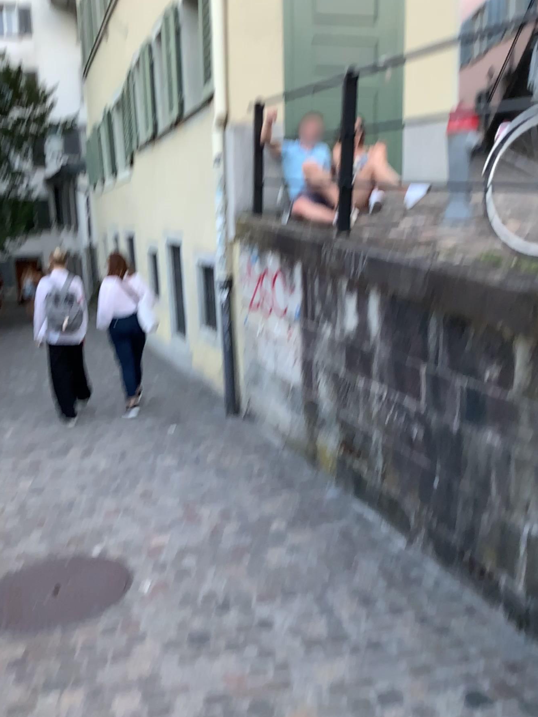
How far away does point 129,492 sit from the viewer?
176 inches

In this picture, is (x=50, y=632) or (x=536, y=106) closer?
(x=536, y=106)

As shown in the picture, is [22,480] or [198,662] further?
[22,480]

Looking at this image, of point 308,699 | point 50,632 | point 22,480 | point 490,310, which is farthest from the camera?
point 22,480

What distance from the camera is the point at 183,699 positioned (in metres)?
2.37

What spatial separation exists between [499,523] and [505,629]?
0.42 m

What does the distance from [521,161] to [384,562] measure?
2.06 meters

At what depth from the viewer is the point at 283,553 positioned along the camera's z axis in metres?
3.45

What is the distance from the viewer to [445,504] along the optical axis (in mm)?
3024

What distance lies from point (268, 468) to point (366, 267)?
1.97 m

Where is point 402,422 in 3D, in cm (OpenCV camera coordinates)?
(69, 33, 333)

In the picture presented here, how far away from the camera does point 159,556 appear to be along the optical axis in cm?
352

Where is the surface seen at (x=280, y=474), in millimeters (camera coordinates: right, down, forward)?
(86, 833, 4652)

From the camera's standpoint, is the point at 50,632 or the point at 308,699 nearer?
the point at 308,699

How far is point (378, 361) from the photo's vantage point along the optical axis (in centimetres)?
351

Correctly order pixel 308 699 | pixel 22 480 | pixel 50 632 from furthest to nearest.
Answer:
pixel 22 480, pixel 50 632, pixel 308 699

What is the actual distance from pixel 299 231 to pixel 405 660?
273 cm

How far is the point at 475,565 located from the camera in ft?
9.29

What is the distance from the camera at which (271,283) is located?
4.96 m

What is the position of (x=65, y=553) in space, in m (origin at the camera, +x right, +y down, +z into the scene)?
(-1.14, 1.09, 3.65)

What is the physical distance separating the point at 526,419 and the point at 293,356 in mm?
2432

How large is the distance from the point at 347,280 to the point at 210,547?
5.49ft

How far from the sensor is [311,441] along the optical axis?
4539mm
